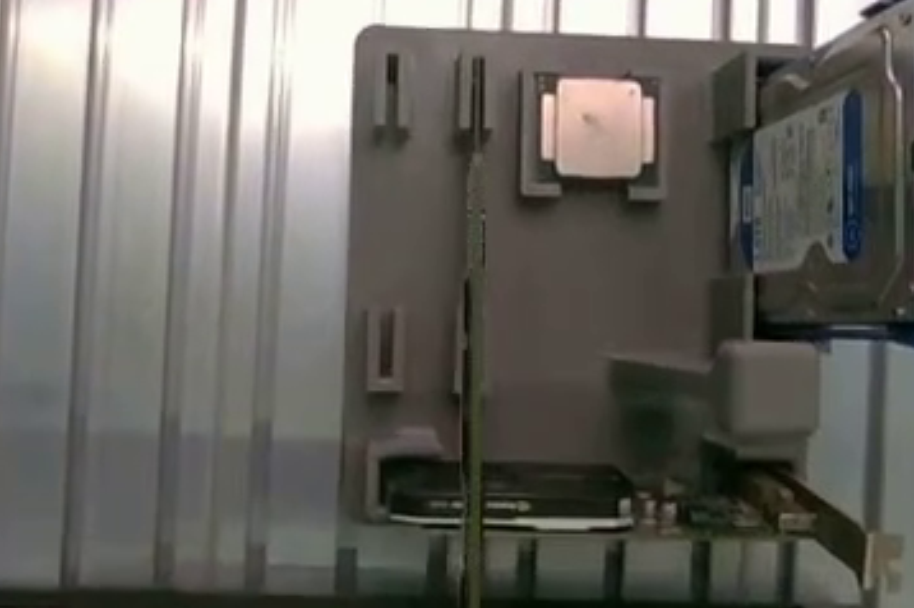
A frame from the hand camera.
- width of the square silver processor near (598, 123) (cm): 4.9
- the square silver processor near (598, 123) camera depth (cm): 43.1
